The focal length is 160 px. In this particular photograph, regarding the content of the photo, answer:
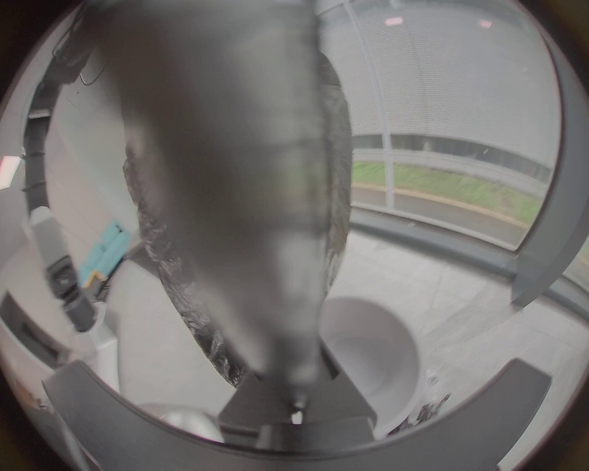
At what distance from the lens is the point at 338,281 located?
514mm
